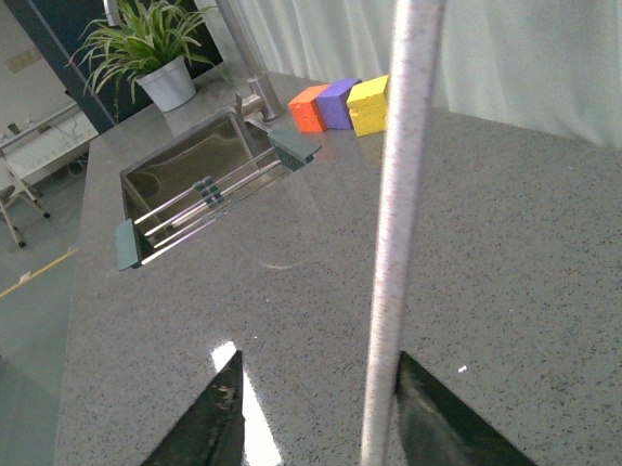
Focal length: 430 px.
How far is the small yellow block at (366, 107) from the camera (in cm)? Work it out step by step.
Real size ≈ 7.9 cm
Edge pixels: (365, 135), (368, 82)
Apparent size = √((368 − 365)² + (135 − 82)²) = 53 px
Distance from the camera = focal length × real size ÷ apparent size = 430 × 7.9 ÷ 53 = 64.1 cm
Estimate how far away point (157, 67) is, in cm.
133.8
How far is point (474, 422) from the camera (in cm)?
7.4
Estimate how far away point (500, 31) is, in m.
0.465
